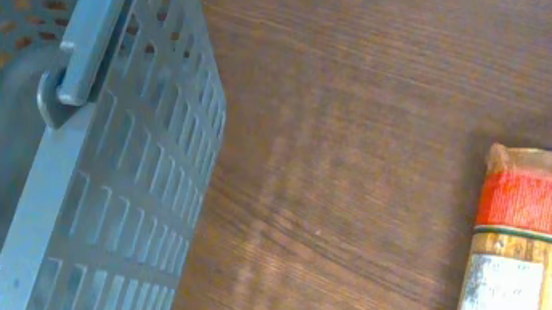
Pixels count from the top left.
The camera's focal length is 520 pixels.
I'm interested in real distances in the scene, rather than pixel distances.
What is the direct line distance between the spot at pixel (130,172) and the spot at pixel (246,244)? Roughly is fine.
approximately 21 centimetres
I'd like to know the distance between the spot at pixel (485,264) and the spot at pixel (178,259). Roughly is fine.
approximately 21 centimetres
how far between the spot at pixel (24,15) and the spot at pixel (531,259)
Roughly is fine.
approximately 44 centimetres
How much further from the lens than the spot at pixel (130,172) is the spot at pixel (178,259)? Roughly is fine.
approximately 14 centimetres
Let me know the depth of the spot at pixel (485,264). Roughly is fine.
approximately 36 centimetres
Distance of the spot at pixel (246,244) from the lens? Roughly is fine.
approximately 42 centimetres
